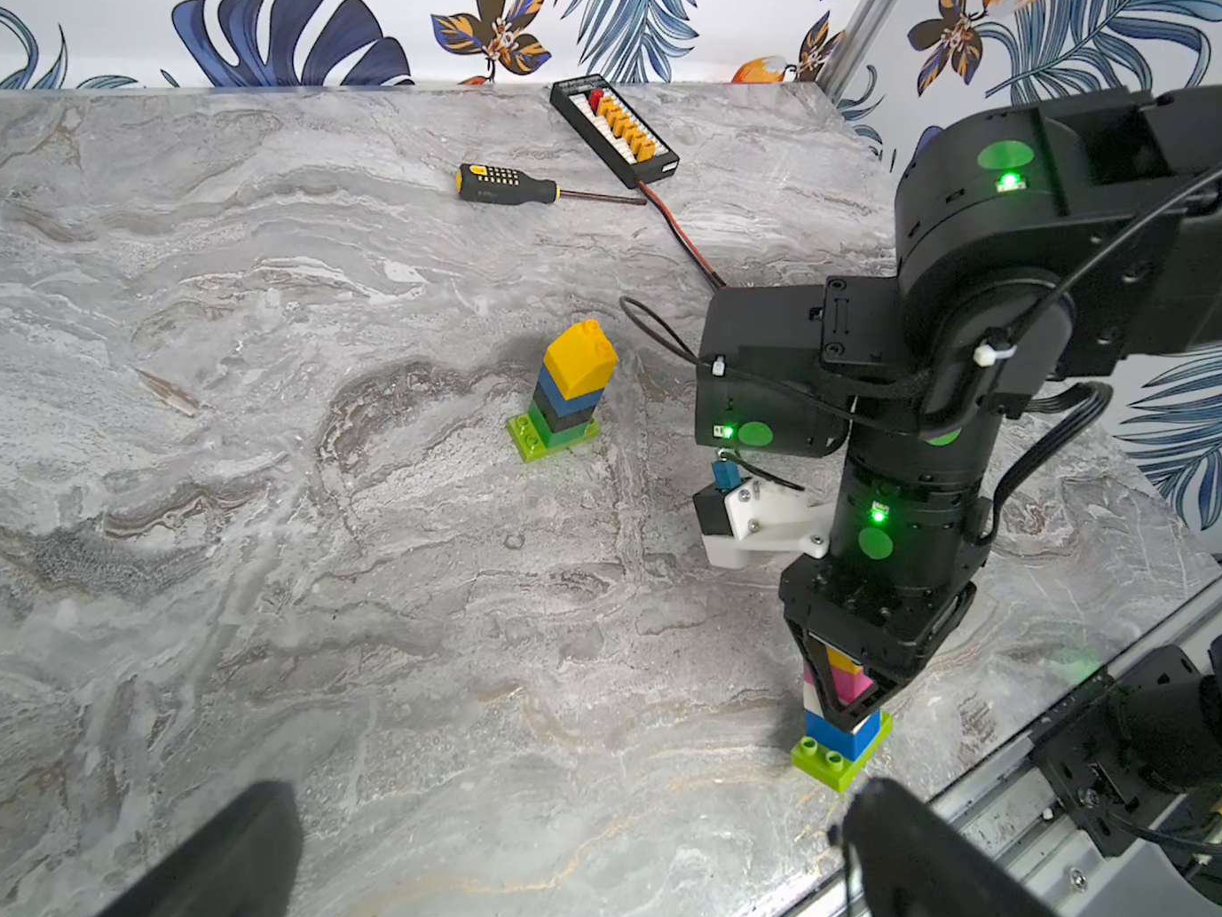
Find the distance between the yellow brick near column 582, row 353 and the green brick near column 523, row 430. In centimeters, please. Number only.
8.3
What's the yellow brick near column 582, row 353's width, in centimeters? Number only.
4.2
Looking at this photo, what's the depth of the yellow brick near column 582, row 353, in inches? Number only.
14.6
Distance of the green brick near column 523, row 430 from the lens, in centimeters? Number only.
42.9
